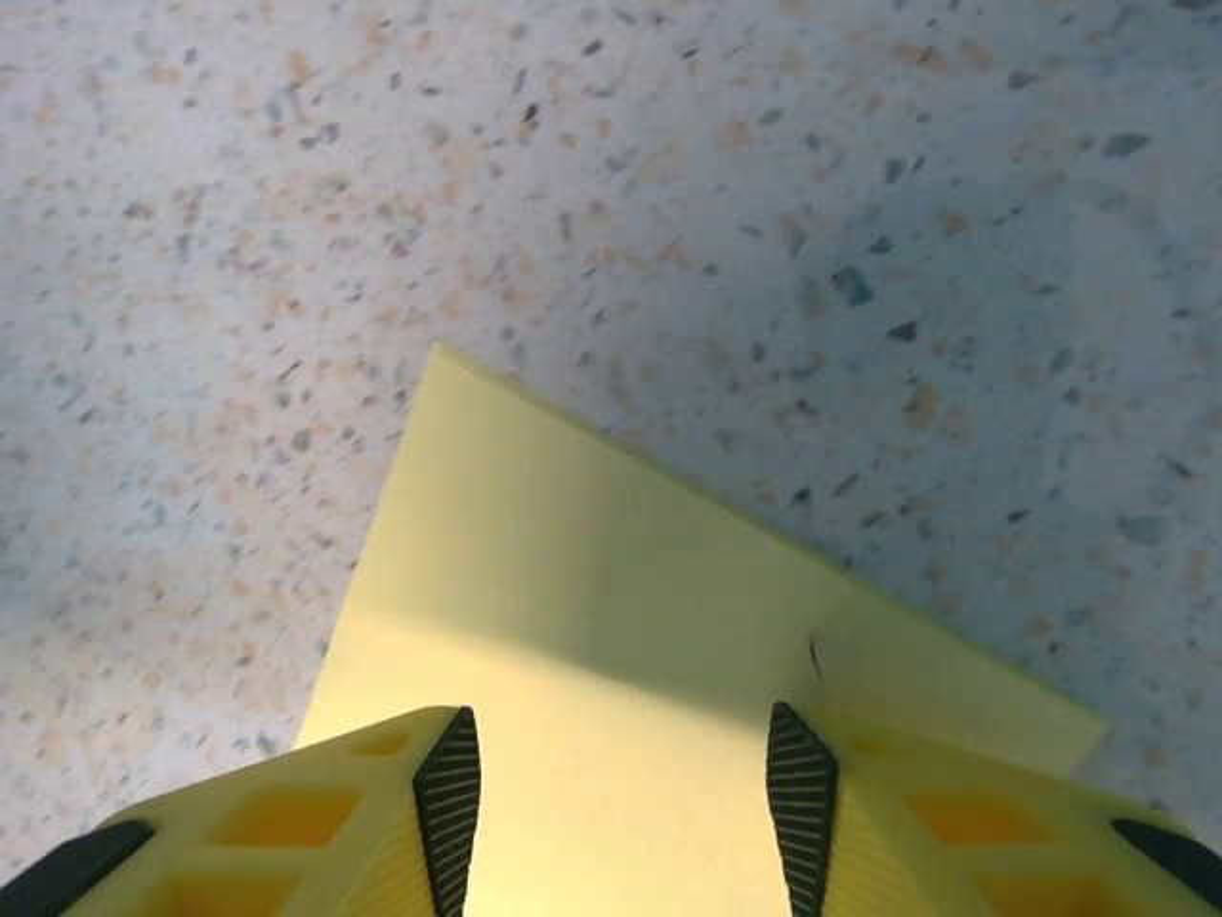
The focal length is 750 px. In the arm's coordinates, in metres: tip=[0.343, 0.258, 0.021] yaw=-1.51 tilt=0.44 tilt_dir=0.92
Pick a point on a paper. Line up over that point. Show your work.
Paper: at (548, 583)
Where the gripper would land: (652, 702)
Error right in the image ≈ -0.015 m
Error up in the image ≈ 0.016 m
Image right, in the arm's axes = (cos(yaw), sin(yaw)) = (cos(-1.51), sin(-1.51)) = (0.061, -0.998)
Image up, in the arm's axes = (-sin(yaw), cos(yaw)) = (0.998, 0.061)
Move = error right × image right + error up × image up = -0.015 × (0.061, -0.998) + 0.016 × (0.998, 0.061) = (0.015, 0.016) m
Target = tip + move = (0.343, 0.258) + (0.015, 0.016) = (0.358, 0.274) m
Distance to move = √(0.015² + 0.016²) = 0.022 m
Lined up before the move (within 0.02 m)? 0.022 ≥ 0.02, so no
